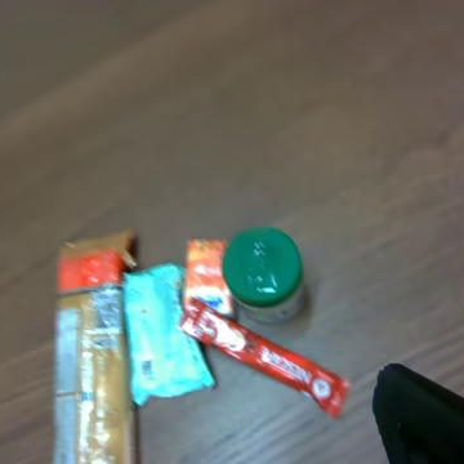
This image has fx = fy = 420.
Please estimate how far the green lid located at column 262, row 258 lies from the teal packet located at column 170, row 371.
Just about 14.3 centimeters.
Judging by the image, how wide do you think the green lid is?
6.3 centimeters, roughly.
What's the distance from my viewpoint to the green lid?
It's about 34.3 centimeters away.
